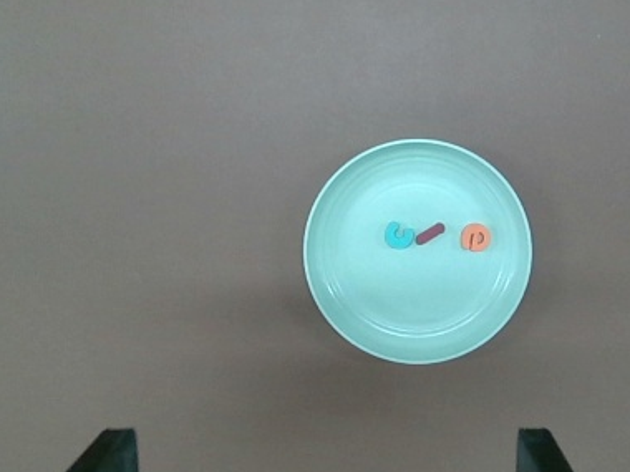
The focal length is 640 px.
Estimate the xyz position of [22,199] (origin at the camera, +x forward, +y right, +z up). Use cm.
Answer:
(61.3, -26.8, 3.4)

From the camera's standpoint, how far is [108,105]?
1.939 ft

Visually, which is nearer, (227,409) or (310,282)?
(310,282)

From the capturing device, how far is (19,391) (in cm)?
63.9

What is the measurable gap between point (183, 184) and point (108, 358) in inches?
7.07

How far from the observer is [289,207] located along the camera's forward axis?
1.921 ft

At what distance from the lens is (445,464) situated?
602 mm

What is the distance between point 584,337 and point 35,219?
51.5cm

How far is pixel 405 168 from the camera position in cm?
56.0

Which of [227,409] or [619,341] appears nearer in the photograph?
[619,341]

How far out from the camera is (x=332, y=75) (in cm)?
56.4

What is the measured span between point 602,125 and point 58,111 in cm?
48.9

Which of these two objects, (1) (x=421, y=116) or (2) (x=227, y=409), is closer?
(1) (x=421, y=116)

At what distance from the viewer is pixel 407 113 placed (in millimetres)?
562

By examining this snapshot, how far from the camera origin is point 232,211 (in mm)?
592

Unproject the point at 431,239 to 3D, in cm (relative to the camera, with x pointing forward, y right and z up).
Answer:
(56.9, 10.5, -0.3)

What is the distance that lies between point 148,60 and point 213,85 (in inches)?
2.46

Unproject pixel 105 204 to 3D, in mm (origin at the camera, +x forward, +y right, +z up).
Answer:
(604, -191, 30)

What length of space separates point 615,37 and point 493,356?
0.31m

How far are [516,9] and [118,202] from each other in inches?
15.63

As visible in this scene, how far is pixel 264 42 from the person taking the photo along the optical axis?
0.57 metres
